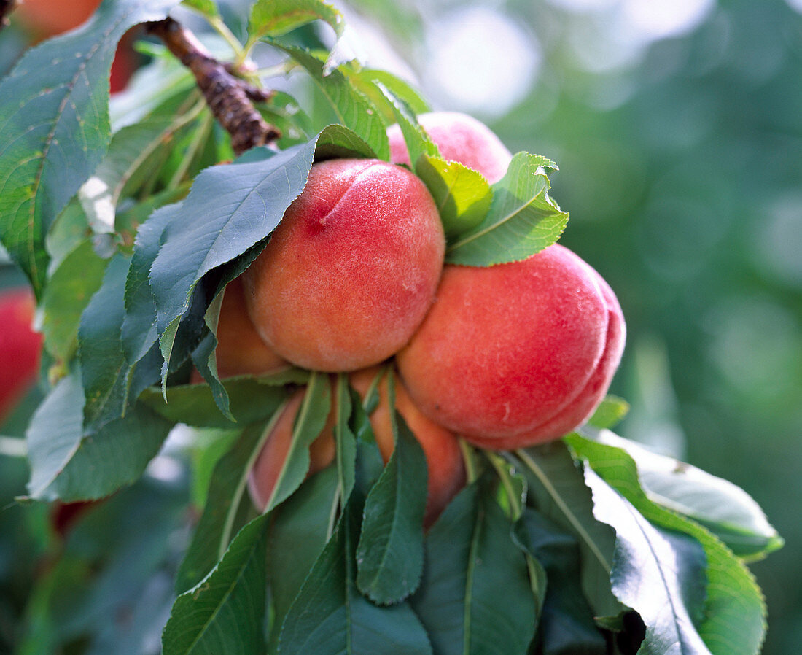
Seen from the camera, the spot at pixel (440, 405) lies at a depth of 13.7 in.
Relative to the camera, the green leaf at pixel (222, 226) sits at a depth of 11.6 in.
Looking through the camera, the peach at pixel (515, 349) is about 13.1 in away.
